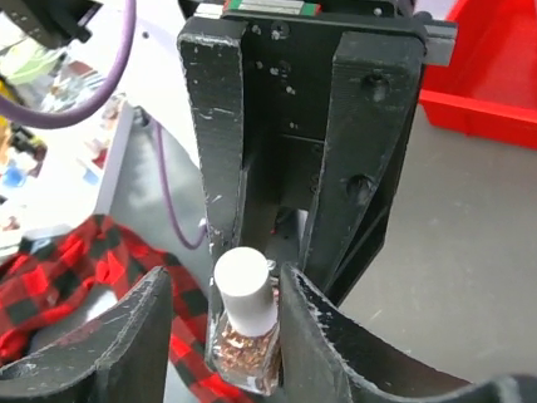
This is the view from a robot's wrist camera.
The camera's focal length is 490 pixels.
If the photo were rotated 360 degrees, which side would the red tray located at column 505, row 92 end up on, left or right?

right

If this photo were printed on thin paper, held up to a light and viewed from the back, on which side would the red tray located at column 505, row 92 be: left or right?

left

